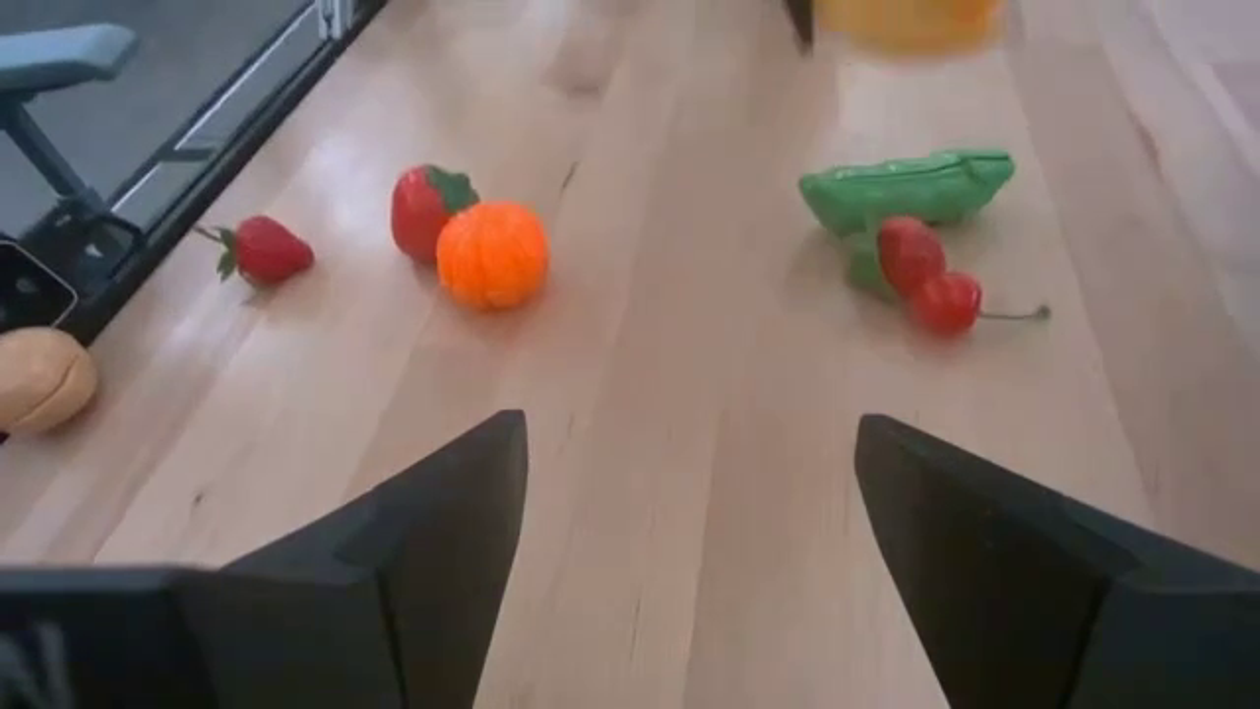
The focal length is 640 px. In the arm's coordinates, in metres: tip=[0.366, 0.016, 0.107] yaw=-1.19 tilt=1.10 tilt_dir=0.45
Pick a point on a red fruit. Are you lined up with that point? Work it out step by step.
Red fruit: at (436, 193)
Spot straight below the gripper: (714, 670)
Gap right in the image ≈ -0.115 m
Gap up in the image ≈ 0.204 m
Image right, in the arm's axes = (cos(yaw), sin(yaw)) = (cos(-1.19), sin(-1.19)) = (0.372, -0.928)
Image up, in the arm's axes = (-sin(yaw), cos(yaw)) = (0.928, 0.372)
Move = gap right * image right + gap up * image up = -0.115 * (0.372, -0.928) + 0.204 * (0.928, 0.372) = (0.147, 0.183) m
Target = tip + move = (0.366, 0.016) + (0.147, 0.183) = (0.513, 0.199) m
Length of the move = sqrt(0.147^2 + 0.183^2) = 0.235 m
Lined up (within 0.02 m)? 0.235 >= 0.02, so no
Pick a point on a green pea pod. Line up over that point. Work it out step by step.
Green pea pod: at (938, 188)
Spot straight below the gripper: (714, 670)
Gap right in the image ≈ 0.115 m
Gap up in the image ≈ 0.185 m
Image right, in the arm's axes = (cos(yaw), sin(yaw)) = (cos(-1.19), sin(-1.19)) = (0.372, -0.928)
Image up, in the arm's axes = (-sin(yaw), cos(yaw)) = (0.928, 0.372)
Move = gap right * image right + gap up * image up = 0.115 * (0.372, -0.928) + 0.185 * (0.928, 0.372) = (0.214, -0.038) m
Target = tip + move = (0.366, 0.016) + (0.214, -0.038) = (0.580, -0.022) m
Length of the move = sqrt(0.214^2 + (-0.038)^2) = 0.217 m
Lined up before the move (within 0.02 m)? 0.217 >= 0.02, so no
